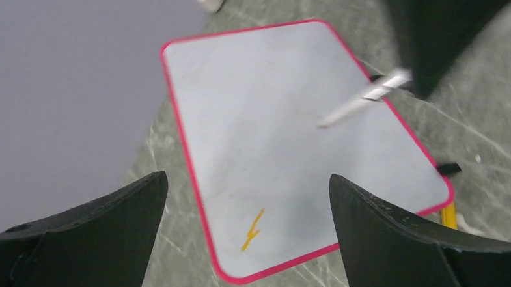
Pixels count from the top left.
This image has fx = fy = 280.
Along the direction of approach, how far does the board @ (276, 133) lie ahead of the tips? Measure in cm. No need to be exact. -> 15 cm.
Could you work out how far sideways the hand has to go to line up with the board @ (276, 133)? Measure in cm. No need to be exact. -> 3 cm right.
